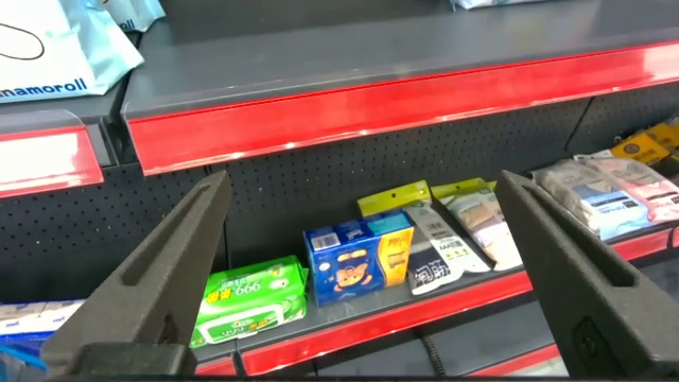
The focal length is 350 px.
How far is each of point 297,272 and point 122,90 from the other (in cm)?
32.8

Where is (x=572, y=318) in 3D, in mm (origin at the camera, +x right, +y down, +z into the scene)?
(60, 32, 90)

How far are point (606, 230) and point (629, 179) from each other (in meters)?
0.168

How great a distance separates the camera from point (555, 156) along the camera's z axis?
85.5 centimetres

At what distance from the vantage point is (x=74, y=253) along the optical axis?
0.608 meters

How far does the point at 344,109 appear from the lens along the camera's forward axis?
0.892ft

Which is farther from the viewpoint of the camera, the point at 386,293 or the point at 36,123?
the point at 386,293

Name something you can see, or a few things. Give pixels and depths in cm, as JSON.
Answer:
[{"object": "blue box", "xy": [359, 255], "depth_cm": 51.7}]

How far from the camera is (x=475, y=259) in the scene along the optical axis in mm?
615

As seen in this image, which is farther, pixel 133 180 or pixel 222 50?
pixel 133 180

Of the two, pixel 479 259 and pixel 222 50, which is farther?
pixel 479 259

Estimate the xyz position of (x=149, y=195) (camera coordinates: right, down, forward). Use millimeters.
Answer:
(-321, 3, 591)

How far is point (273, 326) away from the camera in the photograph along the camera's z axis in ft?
1.774

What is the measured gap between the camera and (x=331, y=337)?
563mm

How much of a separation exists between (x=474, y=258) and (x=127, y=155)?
0.551 metres

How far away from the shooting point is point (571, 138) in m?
0.838

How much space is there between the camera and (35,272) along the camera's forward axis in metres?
0.607

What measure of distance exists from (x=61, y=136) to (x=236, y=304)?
315 mm
